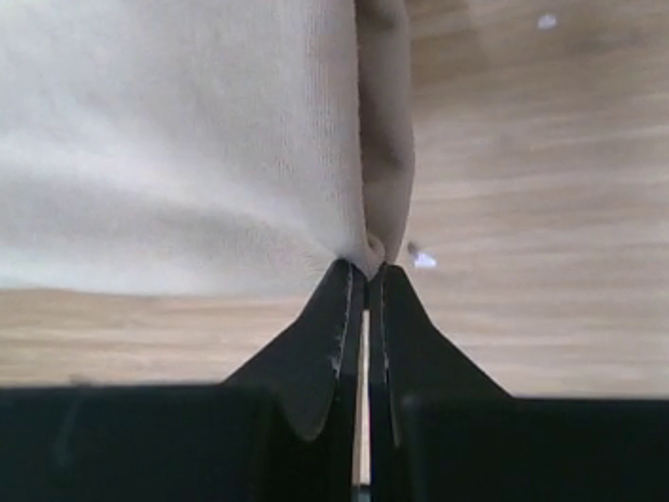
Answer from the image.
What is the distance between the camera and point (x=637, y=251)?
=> The camera is 0.182 metres from point (x=637, y=251).
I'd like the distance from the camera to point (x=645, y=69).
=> Its depth is about 0.156 metres.
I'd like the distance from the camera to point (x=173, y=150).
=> Roughly 0.208 metres from the viewpoint.
